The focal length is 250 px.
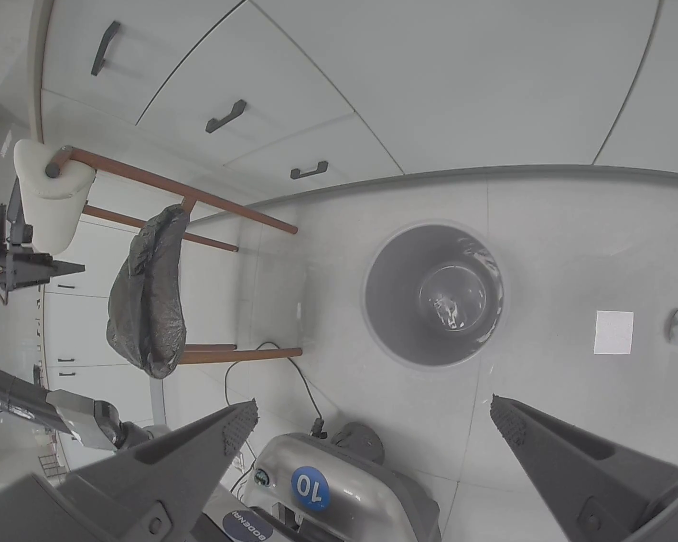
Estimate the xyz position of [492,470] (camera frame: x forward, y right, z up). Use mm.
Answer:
(415, 352, -481)

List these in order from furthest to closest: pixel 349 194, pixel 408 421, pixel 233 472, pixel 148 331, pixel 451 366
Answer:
pixel 233 472 > pixel 349 194 > pixel 408 421 > pixel 148 331 > pixel 451 366

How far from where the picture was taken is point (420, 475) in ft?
1.670

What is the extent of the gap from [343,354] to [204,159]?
62.1 cm

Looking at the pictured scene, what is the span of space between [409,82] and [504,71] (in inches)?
4.82

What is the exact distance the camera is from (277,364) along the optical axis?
0.829 meters

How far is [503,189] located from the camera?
1.639 ft

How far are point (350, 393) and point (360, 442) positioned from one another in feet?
0.493

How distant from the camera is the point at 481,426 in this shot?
0.453 metres

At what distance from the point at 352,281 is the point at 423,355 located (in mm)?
354

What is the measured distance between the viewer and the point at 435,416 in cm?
51.8

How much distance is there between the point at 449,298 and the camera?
544 millimetres

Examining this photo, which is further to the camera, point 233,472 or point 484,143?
point 233,472

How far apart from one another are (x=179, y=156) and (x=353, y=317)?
2.002 feet

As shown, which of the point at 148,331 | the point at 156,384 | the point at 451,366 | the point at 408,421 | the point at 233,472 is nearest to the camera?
the point at 451,366

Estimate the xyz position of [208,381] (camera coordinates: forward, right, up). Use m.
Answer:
(1.078, -0.642, -0.523)

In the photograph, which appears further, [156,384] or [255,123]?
[156,384]

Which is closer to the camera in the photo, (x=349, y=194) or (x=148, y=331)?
(x=148, y=331)

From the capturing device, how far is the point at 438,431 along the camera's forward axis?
0.508m

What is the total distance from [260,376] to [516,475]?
2.835 ft

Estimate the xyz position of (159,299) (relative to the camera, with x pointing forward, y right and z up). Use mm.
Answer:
(450, -367, -54)

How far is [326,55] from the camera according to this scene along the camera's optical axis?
248 millimetres

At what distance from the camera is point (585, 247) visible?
38.0 cm
